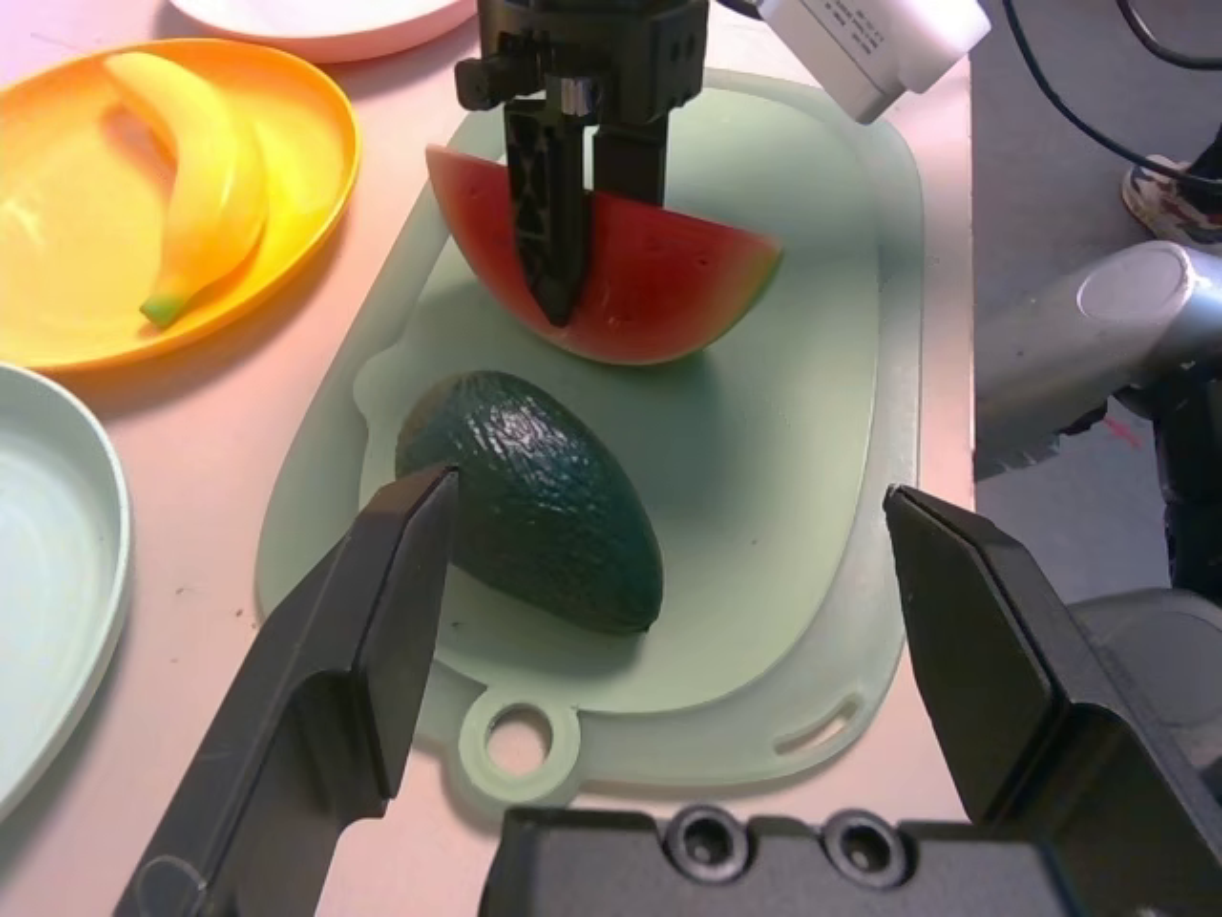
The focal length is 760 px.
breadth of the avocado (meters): 0.048
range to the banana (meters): 0.284
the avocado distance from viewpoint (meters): 0.188
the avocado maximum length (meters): 0.086
